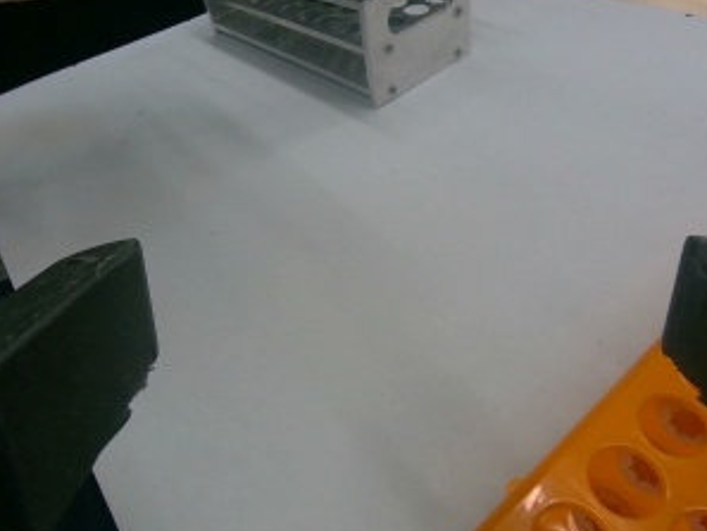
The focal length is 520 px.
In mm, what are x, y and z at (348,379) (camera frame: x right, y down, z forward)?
(-2, 49, 223)

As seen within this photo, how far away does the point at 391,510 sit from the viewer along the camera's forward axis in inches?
7.22

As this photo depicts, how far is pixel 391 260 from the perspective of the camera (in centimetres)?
26.6

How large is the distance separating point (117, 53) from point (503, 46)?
36.9 centimetres

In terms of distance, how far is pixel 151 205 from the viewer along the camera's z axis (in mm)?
332

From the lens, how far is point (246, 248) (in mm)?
290

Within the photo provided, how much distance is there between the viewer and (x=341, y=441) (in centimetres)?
20.5

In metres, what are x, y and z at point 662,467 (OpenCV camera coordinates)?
(0.080, 0.053, 0.131)

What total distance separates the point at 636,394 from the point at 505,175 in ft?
0.576

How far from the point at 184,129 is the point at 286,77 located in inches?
3.71

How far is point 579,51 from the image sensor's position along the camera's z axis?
0.379 metres

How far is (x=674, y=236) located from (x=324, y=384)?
0.182 meters

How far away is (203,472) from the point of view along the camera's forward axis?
205 mm

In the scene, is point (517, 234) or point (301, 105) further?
point (301, 105)

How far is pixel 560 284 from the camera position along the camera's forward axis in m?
0.238

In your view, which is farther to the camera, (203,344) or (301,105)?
(301,105)

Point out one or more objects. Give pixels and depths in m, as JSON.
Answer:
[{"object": "metal rack", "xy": [367, 22], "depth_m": 0.325}]
